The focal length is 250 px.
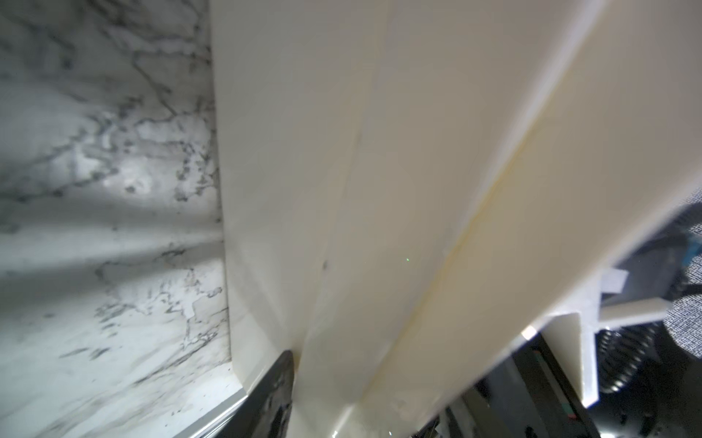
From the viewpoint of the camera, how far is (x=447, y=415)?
8.2 centimetres

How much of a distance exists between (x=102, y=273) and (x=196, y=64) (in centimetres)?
6.1

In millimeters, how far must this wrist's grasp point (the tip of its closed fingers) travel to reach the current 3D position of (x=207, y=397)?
115

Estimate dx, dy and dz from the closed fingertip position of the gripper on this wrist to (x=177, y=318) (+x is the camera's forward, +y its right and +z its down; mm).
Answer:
(2, -72, -15)

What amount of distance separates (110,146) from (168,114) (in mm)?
14

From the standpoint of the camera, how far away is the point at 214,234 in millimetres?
89

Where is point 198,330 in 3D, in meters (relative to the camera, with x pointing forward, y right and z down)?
(0.110, -0.072, 0.045)

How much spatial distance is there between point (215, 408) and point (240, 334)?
0.274 feet

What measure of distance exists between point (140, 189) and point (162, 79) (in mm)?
28

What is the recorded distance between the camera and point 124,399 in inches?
3.93

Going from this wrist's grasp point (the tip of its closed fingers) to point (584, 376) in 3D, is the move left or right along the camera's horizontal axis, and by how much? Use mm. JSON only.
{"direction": "right", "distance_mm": 101}

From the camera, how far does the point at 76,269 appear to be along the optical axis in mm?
64

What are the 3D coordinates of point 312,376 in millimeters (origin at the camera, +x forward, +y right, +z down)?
(89, -17, 53)

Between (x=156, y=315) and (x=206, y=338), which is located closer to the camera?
(x=156, y=315)

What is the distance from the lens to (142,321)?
8.7 centimetres

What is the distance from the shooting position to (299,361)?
3.65 inches

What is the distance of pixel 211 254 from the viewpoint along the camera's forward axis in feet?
0.306

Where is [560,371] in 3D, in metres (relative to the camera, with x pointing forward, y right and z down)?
(0.116, 0.096, 0.066)

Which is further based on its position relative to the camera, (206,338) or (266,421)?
(206,338)

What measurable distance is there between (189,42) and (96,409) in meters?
0.127

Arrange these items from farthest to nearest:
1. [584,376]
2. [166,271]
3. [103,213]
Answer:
[584,376]
[166,271]
[103,213]

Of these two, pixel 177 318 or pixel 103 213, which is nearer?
pixel 103 213

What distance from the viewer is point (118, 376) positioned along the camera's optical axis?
0.092 metres

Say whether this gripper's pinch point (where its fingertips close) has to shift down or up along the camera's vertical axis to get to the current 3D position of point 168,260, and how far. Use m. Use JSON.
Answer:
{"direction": "up", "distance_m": 0.039}

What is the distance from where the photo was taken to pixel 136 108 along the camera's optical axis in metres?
0.056

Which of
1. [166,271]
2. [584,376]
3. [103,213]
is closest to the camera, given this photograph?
[103,213]
